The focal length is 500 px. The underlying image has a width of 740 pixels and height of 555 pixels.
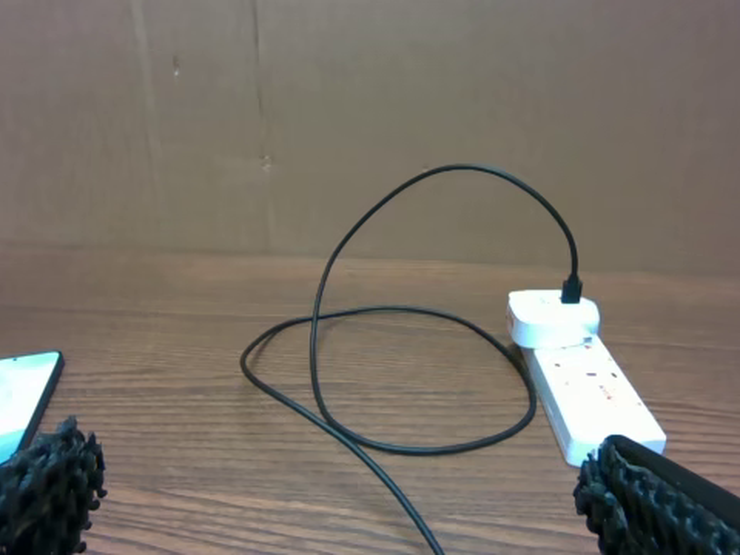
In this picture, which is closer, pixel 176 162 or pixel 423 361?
pixel 423 361

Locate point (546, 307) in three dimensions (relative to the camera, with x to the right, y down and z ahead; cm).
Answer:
(14.6, 2.5, 42.0)

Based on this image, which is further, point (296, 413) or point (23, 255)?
point (23, 255)

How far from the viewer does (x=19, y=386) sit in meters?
0.385

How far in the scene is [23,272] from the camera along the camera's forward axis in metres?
0.597

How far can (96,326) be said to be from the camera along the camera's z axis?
1.598ft

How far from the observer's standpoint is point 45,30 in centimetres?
56.5

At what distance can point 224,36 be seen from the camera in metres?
0.556

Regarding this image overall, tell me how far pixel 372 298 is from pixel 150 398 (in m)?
0.248

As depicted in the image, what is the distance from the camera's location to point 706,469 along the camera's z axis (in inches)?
13.20

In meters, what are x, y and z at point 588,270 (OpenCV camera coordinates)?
(0.267, -0.008, 0.620)

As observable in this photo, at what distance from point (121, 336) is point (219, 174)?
0.802ft

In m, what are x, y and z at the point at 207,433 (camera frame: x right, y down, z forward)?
(-0.118, 0.113, 0.357)

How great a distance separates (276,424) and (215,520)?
0.085 meters

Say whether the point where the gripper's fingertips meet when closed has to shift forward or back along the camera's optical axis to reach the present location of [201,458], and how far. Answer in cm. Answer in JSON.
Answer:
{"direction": "forward", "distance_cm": 24.1}

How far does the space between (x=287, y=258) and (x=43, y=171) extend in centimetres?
34.0

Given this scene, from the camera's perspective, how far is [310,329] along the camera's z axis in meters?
0.490

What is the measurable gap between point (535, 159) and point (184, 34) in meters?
0.428

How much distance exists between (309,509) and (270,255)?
0.403 m

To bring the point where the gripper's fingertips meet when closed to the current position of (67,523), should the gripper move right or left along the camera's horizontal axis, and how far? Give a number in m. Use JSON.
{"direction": "left", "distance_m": 0.047}

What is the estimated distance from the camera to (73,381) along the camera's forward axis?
1.337 ft

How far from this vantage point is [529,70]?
1.801ft

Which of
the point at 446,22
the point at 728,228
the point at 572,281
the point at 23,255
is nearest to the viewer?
the point at 572,281

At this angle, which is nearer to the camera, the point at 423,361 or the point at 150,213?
the point at 423,361

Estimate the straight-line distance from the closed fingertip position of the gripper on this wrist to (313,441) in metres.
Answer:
0.273

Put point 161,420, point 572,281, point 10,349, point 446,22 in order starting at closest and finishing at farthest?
point 161,420 → point 572,281 → point 10,349 → point 446,22

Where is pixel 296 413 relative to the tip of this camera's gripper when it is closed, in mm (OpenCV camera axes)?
(-52, 69, 283)
